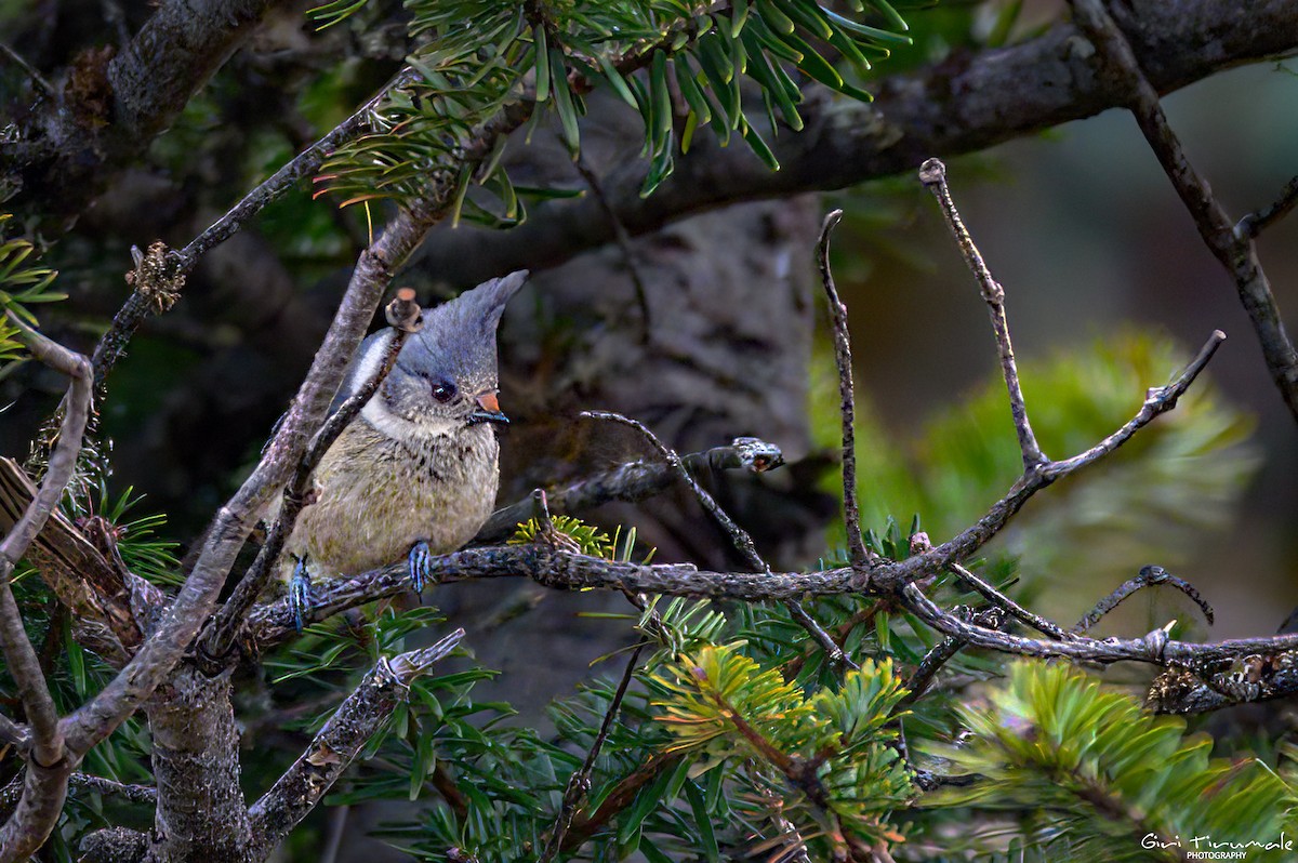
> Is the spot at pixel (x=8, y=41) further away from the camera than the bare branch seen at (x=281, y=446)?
yes
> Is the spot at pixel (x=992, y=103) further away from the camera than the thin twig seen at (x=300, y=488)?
yes
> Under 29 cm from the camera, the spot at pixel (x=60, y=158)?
no
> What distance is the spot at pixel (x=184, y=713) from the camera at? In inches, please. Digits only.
16.7
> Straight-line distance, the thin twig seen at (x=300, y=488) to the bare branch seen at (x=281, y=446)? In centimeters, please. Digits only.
1.1
